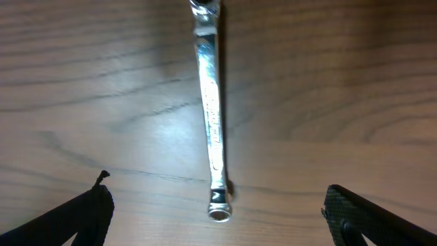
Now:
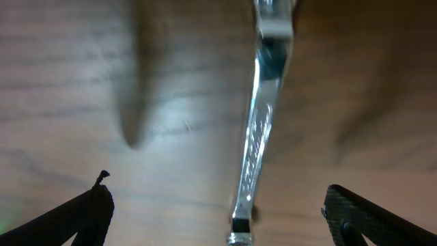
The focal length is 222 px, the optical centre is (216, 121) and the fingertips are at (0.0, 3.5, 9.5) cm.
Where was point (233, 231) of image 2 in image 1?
[211, 202]
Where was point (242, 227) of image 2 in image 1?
[218, 198]
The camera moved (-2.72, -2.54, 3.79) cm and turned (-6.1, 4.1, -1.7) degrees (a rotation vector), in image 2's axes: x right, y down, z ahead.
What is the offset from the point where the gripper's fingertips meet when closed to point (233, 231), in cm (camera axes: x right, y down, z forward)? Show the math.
Match in image 1: (211, 202)
Lens distortion: small
Without the rotation = (211, 202) rotated by (6.1, -4.1, 1.7) degrees = (193, 176)
Disparity in y = 176 - 231 = -55 px
Pixels from centre = 176 - 121 = 55 px
Depth = (focal length × move down - pixels from centre × move ahead) / disparity = (222 × (-2.54) - 55 × 3.79) / (-55) = (-563.88 - 208.45) / (-55) = -772.33 / (-55) = 14.0 cm
Right of the camera = (x - centre x) × depth / focal length = (233 - 216) × 14.0 / 222 = 1.1 cm
Down from the camera = (y - centre y) × depth / focal length = (231 - 121) × 14.0 / 222 = 6.9 cm
From the fingertips = (right, down, depth) - fingertips = (1.1, 6.9, 14.0) - (0.0, 3.5, 9.5) = (1.1, 3.4, 4.5) cm
Is that point where the fingertips would close? no
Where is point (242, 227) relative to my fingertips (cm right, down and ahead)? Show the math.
Match in image 1: (218, 198)
Lens distortion: small
Without the rotation = (218, 198) rotated by (6.1, -4.1, 1.7) degrees = (200, 172)
Disparity in y = 172 - 227 = -55 px
Pixels from centre = 172 - 121 = 51 px
Depth = (focal length × move down - pixels from centre × move ahead) / disparity = (222 × (-2.54) - 51 × 3.79) / (-55) = (-563.88 - 193.29) / (-55) = -757.17 / (-55) = 13.8 cm
Right of the camera = (x - centre x) × depth / focal length = (242 - 216) × 13.8 / 222 = 1.6 cm
Down from the camera = (y - centre y) × depth / focal length = (227 - 121) × 13.8 / 222 = 6.6 cm
From the fingertips = (right, down, depth) - fingertips = (1.6, 6.6, 13.8) - (0.0, 3.5, 9.5) = (1.6, 3.1, 4.3) cm
Is that point where the fingertips would close? no
